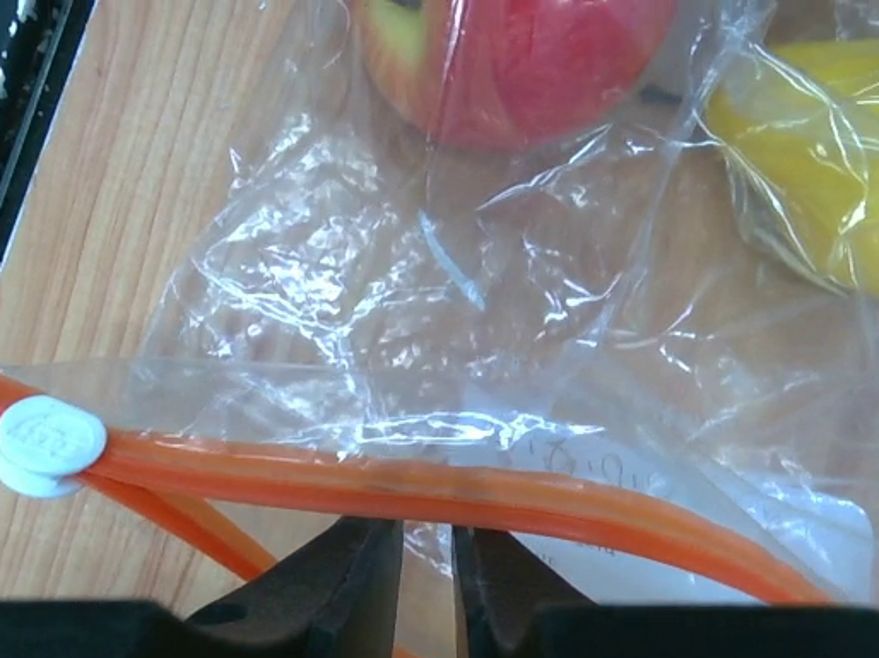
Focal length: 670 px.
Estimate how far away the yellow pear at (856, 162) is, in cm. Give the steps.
Physical span ≈ 7.0 cm
Edges: (856, 41), (856, 289)
Span in pixels = 289 − 41 = 248 px
Distance from the camera = focal length × physical span / span in pixels = 670 × 7.0 / 248 = 18.9 cm
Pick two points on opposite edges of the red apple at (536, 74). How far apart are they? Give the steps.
Physical span ≈ 6.9 cm
Edges: (370, 74), (640, 74)
Span in pixels = 640 − 370 = 270 px
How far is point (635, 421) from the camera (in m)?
0.210
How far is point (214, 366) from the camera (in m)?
0.181
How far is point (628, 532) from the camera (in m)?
0.115
